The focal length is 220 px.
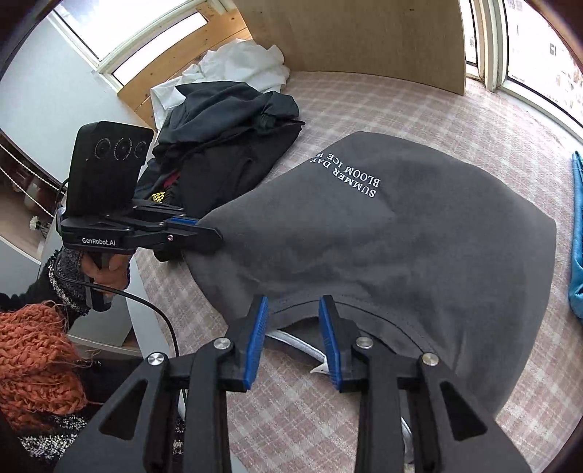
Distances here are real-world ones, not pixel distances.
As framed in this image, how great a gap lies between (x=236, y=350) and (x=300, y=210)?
0.136 metres

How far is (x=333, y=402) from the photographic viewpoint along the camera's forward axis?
0.531ft

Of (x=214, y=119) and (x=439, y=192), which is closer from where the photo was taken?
(x=439, y=192)

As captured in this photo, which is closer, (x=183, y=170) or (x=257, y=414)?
(x=257, y=414)

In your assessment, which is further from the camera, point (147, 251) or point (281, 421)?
point (147, 251)

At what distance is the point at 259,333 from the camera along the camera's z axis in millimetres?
93

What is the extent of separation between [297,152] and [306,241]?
0.613 ft

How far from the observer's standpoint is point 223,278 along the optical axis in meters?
0.187

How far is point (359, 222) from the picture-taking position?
0.189m

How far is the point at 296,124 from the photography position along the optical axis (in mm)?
322

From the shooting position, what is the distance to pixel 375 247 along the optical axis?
18.0 cm

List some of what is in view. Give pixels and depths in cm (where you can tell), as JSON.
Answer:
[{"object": "sweatshirt", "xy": [401, 237], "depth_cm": 17.4}, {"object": "blue cloth", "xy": [578, 237]}, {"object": "white cloth", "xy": [237, 69], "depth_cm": 40.9}, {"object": "wooden headboard", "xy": [364, 36]}, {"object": "white cord", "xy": [302, 342]}]

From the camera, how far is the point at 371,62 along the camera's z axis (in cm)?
32.2

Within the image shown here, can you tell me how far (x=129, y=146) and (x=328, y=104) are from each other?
33.0 cm

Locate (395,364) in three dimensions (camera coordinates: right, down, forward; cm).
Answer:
(3.8, 4.4, 6.6)

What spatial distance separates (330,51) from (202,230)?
0.481 meters

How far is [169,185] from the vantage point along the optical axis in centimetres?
37.5

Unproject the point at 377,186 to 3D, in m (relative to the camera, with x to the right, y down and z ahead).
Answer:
(0.082, -0.053, 0.199)
